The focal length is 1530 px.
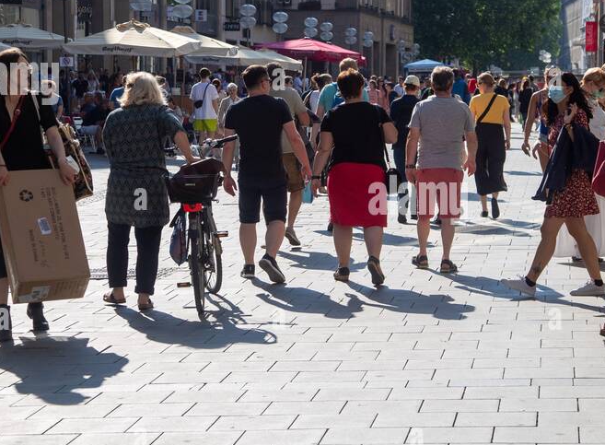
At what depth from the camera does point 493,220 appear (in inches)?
713

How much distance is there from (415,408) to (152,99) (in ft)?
15.5

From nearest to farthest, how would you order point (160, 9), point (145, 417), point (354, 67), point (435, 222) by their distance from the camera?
1. point (145, 417)
2. point (354, 67)
3. point (435, 222)
4. point (160, 9)

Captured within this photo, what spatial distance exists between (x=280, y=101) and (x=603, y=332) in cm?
423

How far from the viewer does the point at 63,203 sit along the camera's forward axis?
10.0 m

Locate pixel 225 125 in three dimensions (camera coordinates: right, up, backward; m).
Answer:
(-0.64, 0.80, -12.82)

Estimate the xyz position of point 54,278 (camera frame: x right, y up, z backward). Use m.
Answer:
(-1.58, -0.36, -9.93)

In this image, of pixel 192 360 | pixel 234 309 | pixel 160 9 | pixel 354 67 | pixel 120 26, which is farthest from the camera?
pixel 160 9

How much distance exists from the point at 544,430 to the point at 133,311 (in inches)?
191

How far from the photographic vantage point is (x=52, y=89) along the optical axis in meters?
28.2

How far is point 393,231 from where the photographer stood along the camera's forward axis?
16941mm

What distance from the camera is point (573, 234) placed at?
11364 mm

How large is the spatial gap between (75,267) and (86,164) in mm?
701

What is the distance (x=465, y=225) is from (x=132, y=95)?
705cm

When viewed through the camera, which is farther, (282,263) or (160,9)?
(160,9)

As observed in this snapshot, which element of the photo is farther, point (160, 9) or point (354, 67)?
point (160, 9)

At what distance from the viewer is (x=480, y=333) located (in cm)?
961

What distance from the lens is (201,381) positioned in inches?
322

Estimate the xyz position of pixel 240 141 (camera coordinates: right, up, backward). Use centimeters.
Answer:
(-50, 66, -1250)

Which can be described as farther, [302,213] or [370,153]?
[302,213]

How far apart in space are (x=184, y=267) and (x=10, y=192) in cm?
410

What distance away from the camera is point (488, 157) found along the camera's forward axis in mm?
18613

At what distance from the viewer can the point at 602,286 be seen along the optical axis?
11496 millimetres
